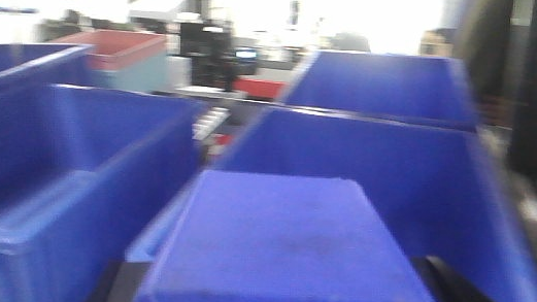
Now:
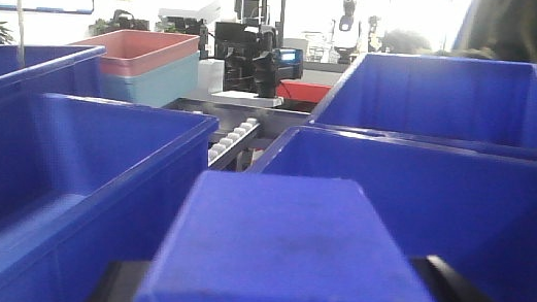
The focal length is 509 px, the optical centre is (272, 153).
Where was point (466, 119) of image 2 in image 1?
[399, 103]
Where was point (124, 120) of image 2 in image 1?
[122, 105]
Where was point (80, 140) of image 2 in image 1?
[83, 124]
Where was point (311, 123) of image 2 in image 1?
[281, 105]
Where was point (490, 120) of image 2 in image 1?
[418, 104]
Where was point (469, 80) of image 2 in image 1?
[401, 71]
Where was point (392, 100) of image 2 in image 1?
[339, 89]
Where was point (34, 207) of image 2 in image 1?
[44, 182]
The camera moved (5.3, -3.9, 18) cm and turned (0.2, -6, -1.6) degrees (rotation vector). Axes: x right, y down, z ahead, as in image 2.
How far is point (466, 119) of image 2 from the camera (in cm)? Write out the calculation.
Same point in image 1: (399, 103)
Lens distortion: small
With the camera's turn undone = (399, 103) rotated by (-0.2, 6, 1.6) degrees = (459, 108)
Parallax in y = 108 − 119 = -11 px
Pixels from centre = 108 − 153 = -45 px
Depth = (focal length × move down − pixels from centre × move ahead) / parallax = (509 × (-3.9) − (-45) × 18) / (-11) = (-1985.1 − (-810)) / (-11) = -1175.1 / (-11) = 106.8 cm
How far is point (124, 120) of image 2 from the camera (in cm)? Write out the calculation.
Same point in image 1: (122, 105)
Lens distortion: small
With the camera's turn undone = (122, 105) rotated by (-0.2, 6, 1.6) degrees = (180, 105)
Parallax in x = 180 − 124 = 56 px
Pixels from centre = 180 − 272 = -92 px
Depth = (focal length × move right − pixels from centre × move ahead) / parallax = (509 × 5.3 − (-92) × 18) / 56 = (2697.7 − (-1656)) / 56 = 4353.7 / 56 = 77.7 cm
